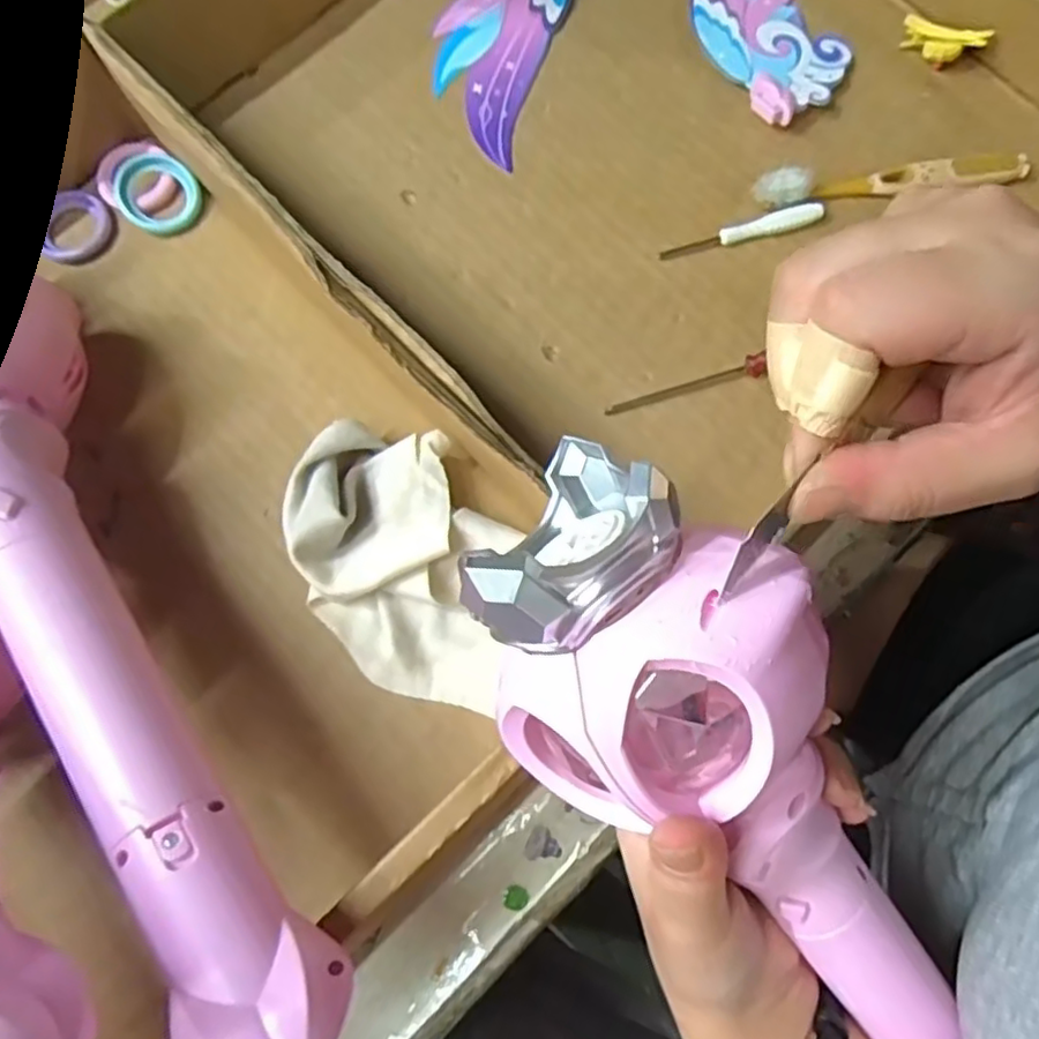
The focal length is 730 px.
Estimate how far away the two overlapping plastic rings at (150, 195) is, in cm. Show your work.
Opposite edges: (109, 153), (195, 225)
True span across the view ≈ 5.4 cm
Apparent span = sqrt((195 - 109)^2 + (225 - 153)^2) = 112 px
Depth = focal length * true span / apparent span = 730 * 5.4 / 112 = 35.2 cm
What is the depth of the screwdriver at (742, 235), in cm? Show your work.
Opposite edges: (658, 257), (826, 209)
True span across the view ≈ 8.6 cm
Apparent span = sqrt((826 - 658)^2 + (257 - 209)^2) = 175 px
Depth = focal length * true span / apparent span = 730 * 8.6 / 175 = 35.9 cm
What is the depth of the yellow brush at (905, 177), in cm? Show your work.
Opposite edges: (751, 189), (1031, 165)
True span across the view ≈ 14.0 cm
Apparent span = sqrt((1031 - 751)^2 + (189 - 165)^2) = 281 px
Depth = focal length * true span / apparent span = 730 * 14.0 / 281 = 36.4 cm
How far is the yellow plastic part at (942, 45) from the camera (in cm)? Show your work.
Opposite edges: (903, 22), (992, 40)
True span across the view ≈ 4.7 cm
Apparent span = sqrt((992 - 903)^2 + (40 - 22)^2) = 91 px
Depth = focal length * true span / apparent span = 730 * 4.7 / 91 = 37.7 cm
